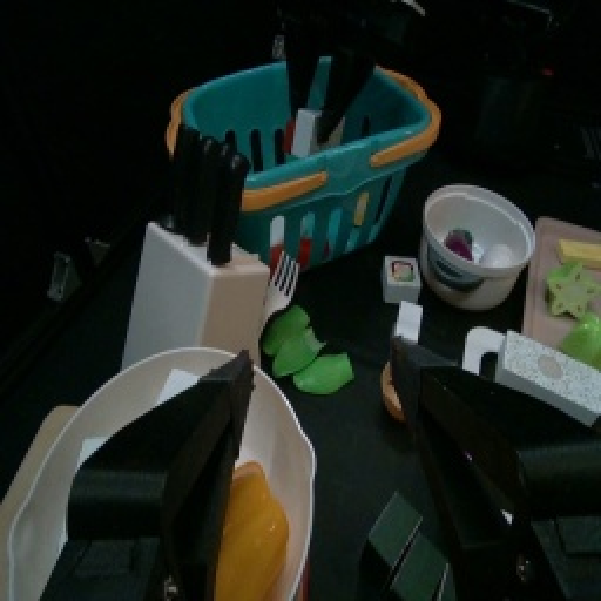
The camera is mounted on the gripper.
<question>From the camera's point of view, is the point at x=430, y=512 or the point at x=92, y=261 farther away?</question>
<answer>The point at x=92, y=261</answer>
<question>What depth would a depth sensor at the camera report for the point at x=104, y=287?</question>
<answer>0.420 m</answer>
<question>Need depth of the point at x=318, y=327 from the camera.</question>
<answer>0.392 m</answer>
